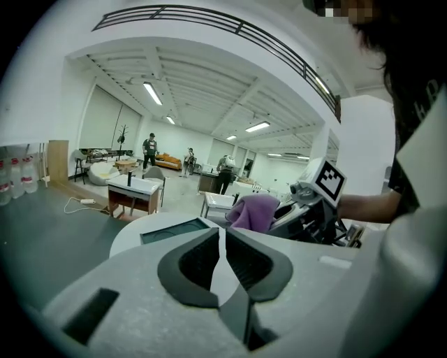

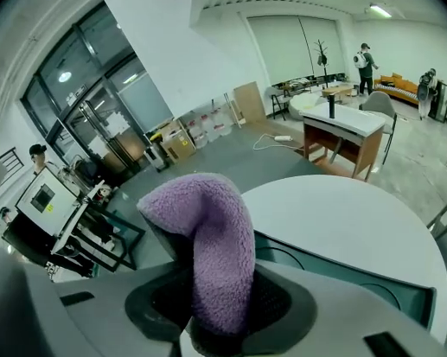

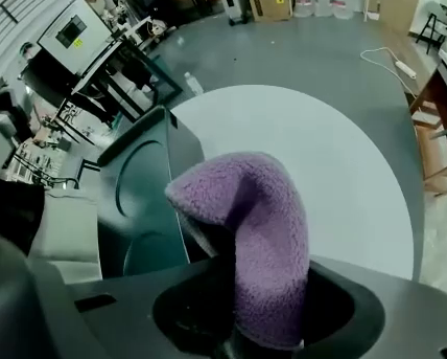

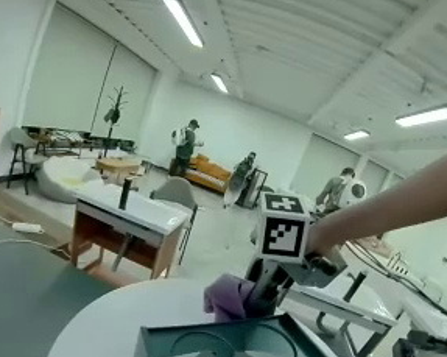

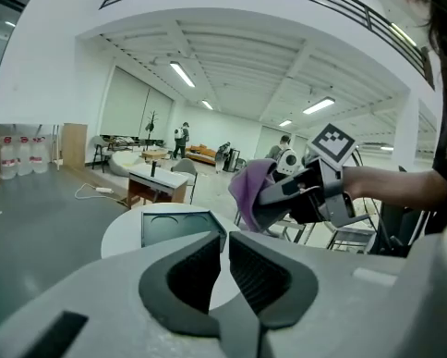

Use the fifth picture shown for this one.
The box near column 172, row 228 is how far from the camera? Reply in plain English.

From the lens, the box near column 172, row 228 is about 1.3 ft away.

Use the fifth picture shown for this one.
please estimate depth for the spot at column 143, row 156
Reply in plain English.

The estimated depth of the spot at column 143, row 156 from the camera is 12.5 ft.

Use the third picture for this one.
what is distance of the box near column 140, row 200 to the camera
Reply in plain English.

Looking through the camera, the box near column 140, row 200 is about 0.5 ft away.

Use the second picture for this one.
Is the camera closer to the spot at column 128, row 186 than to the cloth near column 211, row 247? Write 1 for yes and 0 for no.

0

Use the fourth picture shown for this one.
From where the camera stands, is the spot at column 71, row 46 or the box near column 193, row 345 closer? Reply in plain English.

Of the spot at column 71, row 46 and the box near column 193, row 345, the shallower in depth is the box near column 193, row 345.

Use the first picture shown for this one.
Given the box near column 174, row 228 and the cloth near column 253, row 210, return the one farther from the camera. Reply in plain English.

Of the pair the box near column 174, row 228 and the cloth near column 253, row 210, the one farther out is the box.

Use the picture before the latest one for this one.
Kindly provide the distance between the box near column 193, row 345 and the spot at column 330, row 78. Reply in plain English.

Between the box near column 193, row 345 and the spot at column 330, row 78, the distance is 13.5 ft.

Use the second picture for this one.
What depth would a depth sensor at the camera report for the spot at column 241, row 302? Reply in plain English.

Seen from the camera, the spot at column 241, row 302 lies at a depth of 0.2 ft.

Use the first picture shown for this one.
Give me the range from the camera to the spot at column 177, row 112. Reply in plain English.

From where the picture was taken, the spot at column 177, row 112 is about 12.7 ft away.

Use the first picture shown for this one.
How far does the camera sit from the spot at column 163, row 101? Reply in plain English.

Looking through the camera, the spot at column 163, row 101 is about 9.9 ft away.

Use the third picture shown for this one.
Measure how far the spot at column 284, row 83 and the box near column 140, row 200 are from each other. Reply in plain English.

Measured point to point, the spot at column 284, row 83 and the box near column 140, row 200 are 4.3 ft apart.

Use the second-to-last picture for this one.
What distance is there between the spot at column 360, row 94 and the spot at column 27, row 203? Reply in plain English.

From the spot at column 360, row 94 to the spot at column 27, row 203 it is 15.8 ft.

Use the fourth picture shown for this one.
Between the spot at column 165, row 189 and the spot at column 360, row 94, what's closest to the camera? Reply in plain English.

For the spot at column 165, row 189 versus the spot at column 360, row 94, closer to the camera is the spot at column 165, row 189.

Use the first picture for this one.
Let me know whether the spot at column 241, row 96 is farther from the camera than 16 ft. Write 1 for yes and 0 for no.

0

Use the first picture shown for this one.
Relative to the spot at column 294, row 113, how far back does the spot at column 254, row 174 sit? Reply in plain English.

Measured from the camera, the spot at column 254, row 174 sits behind the spot at column 294, row 113 by 9.8 ft.

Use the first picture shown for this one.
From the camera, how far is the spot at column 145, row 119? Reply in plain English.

The distance from the camera to the spot at column 145, row 119 comes out to 13.6 ft.

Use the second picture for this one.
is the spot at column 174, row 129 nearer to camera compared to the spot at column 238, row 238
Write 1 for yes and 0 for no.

0

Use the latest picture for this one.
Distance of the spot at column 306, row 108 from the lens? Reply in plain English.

The spot at column 306, row 108 lies at roughly 9.0 ft from the camera.

